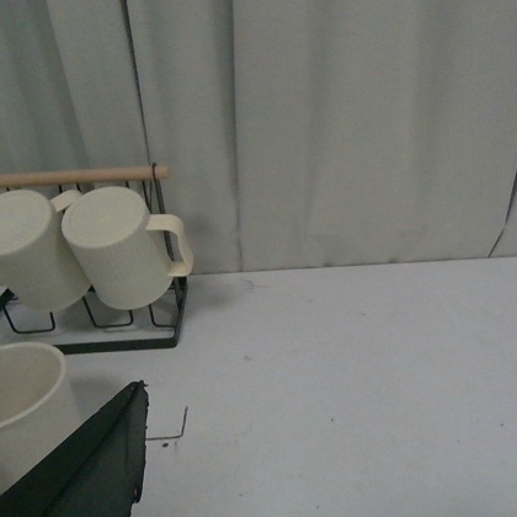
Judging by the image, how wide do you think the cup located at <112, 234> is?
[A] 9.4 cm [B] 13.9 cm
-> [A]
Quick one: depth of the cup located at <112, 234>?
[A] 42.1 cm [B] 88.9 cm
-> [A]
